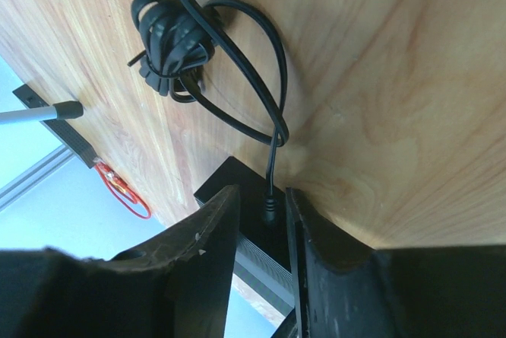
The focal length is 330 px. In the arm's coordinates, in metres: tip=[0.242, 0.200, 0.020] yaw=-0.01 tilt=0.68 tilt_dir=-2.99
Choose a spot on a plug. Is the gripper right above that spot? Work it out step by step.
Plug: pixel (269, 212)
Going straight down, the gripper lands at: (264, 192)
Offset right in the image ≈ 0.007 m
Offset up in the image ≈ -0.003 m
Image right, in the arm's axes = (cos(yaw), sin(yaw)) = (cos(-0.01), sin(-0.01)) = (1.000, -0.010)
Image up, in the arm's axes = (-sin(yaw), cos(yaw)) = (0.010, 1.000)
Move = offset right × image right + offset up × image up = 0.007 × (1.000, -0.010) + (-0.003) × (0.010, 1.000) = (0.007, -0.003) m
Target = tip + move = (0.242, 0.200) + (0.007, -0.003) = (0.249, 0.197) m
Length of the move = √(0.007² + (-0.003)²) = 0.008 m
Lined up (within 0.02 m)? 0.008 < 0.02, so yes
